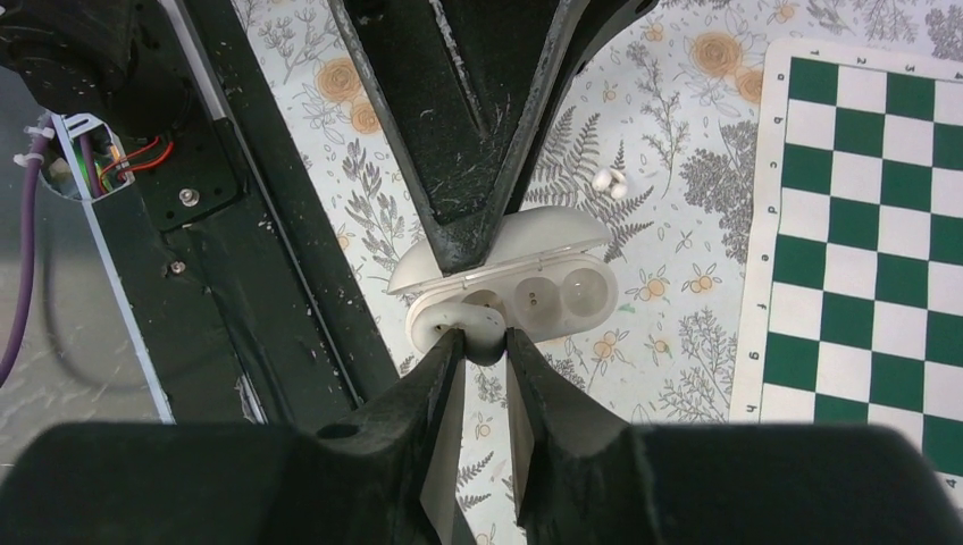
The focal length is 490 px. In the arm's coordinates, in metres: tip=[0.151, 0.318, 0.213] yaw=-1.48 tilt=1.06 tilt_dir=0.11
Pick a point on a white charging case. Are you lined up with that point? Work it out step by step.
White charging case: at (543, 283)
Going straight down, the gripper lands at: (483, 338)
Gap right in the image ≈ 0.017 m
Gap up in the image ≈ 0.015 m
Image right, in the arm's axes = (cos(yaw), sin(yaw)) = (cos(-1.48), sin(-1.48)) = (0.091, -0.996)
Image up, in the arm's axes = (-sin(yaw), cos(yaw)) = (0.996, 0.091)
Move = gap right * image right + gap up * image up = 0.017 * (0.091, -0.996) + 0.015 * (0.996, 0.091) = (0.016, -0.016) m
Goal = tip + move = (0.151, 0.318) + (0.016, -0.016) = (0.167, 0.302) m
Length of the move = sqrt(0.016^2 + (-0.016)^2) = 0.023 m
Lined up (within 0.02 m)? 0.023 >= 0.02, so no
